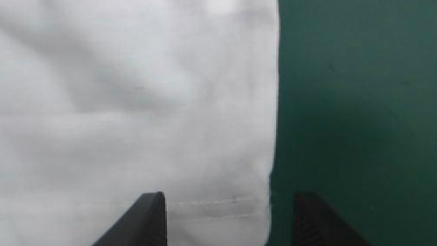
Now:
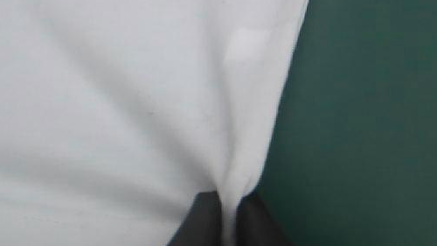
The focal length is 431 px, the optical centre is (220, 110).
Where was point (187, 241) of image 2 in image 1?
on the gripper
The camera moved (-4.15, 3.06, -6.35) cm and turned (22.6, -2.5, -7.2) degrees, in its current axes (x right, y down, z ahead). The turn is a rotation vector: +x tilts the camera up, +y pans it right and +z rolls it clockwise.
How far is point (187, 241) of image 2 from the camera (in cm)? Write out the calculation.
Same point in image 1: it moves with the camera, so can't triangulate
Estimated depth ≈ 9.1 cm
